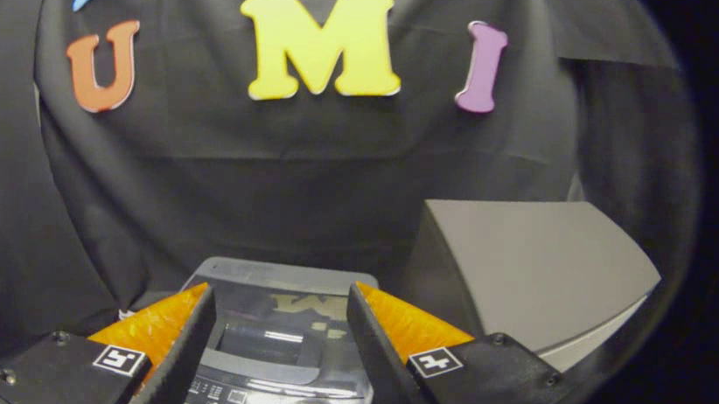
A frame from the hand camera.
Please report the distance between the lens and the small square marker tag at 120,360. Give it in m. Just the number. 0.048
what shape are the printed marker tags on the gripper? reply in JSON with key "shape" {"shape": "square"}
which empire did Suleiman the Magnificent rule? the Ottoman Empire
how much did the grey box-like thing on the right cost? Can't tell its price from a photo.
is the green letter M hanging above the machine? No, the M is yellow.
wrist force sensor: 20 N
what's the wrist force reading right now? The wrist force sensor reads 20 N.
